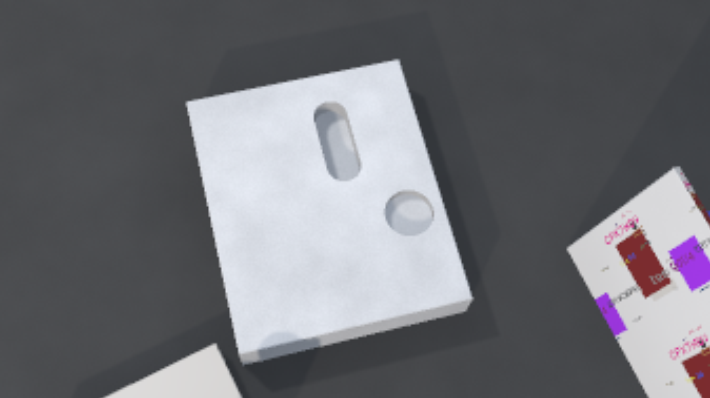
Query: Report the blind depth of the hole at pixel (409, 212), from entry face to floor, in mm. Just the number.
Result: 5
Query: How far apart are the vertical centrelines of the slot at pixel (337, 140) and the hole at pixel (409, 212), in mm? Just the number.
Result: 46
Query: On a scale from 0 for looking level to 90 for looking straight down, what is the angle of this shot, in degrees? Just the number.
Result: 68
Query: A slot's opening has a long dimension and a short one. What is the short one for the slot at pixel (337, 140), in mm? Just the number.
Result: 15
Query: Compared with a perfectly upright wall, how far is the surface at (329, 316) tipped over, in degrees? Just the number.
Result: 90
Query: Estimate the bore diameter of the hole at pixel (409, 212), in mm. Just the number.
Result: 21
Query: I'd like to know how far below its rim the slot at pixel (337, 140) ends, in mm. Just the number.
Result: 10
